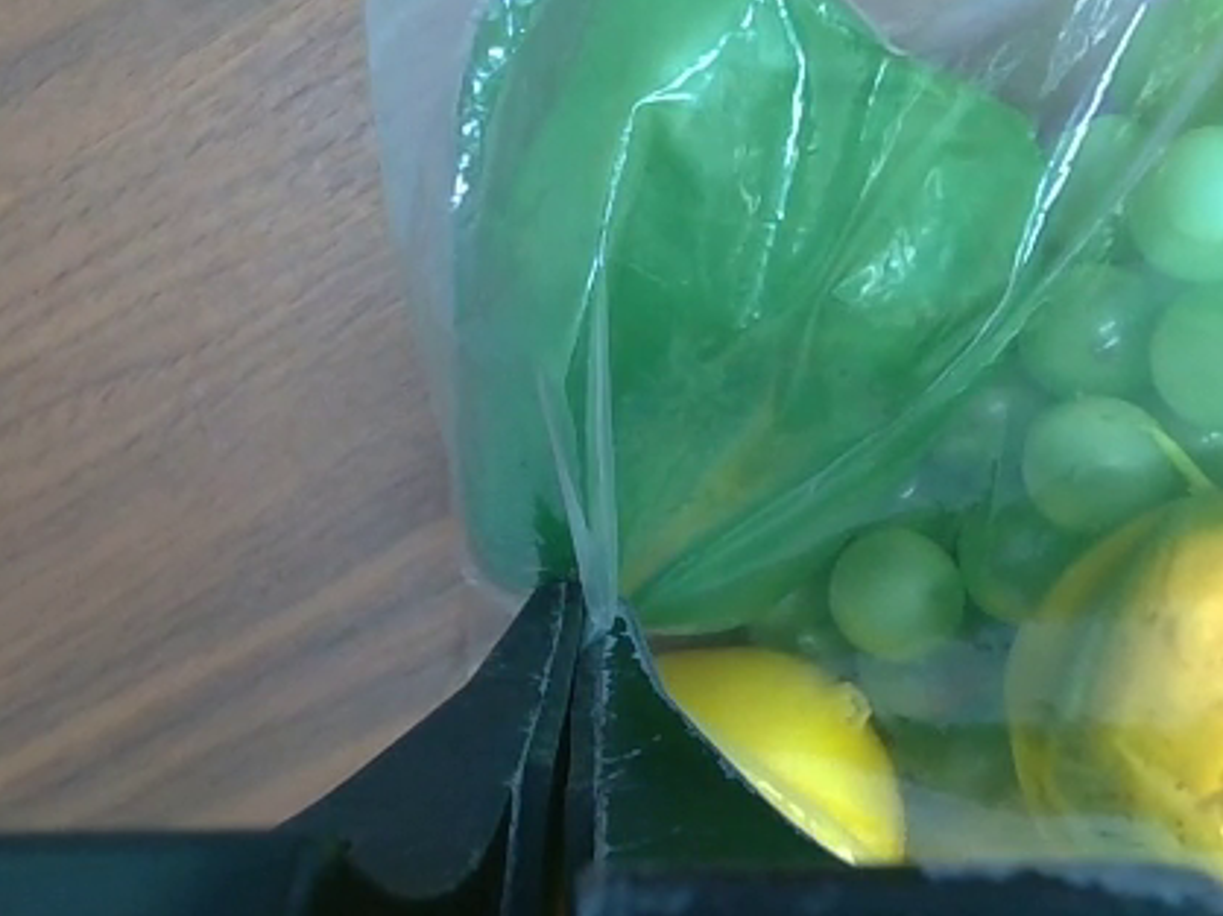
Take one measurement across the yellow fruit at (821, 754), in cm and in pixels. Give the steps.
True size ≈ 3.5 cm
Opposite edges: (714, 647), (902, 835)
Apparent size = sqrt((902 - 714)^2 + (835 - 647)^2) = 266 px
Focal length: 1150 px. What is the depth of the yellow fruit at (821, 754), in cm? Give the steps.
Distance from the camera = focal length * true size / apparent size = 1150 * 3.5 / 266 = 15.1 cm
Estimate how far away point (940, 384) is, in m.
0.14
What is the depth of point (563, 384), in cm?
13.0
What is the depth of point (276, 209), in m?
0.19
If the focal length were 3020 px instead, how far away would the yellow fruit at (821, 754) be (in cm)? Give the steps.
Distance from the camera = focal length * true size / apparent size = 3020 * 3.5 / 266 = 39.7 cm
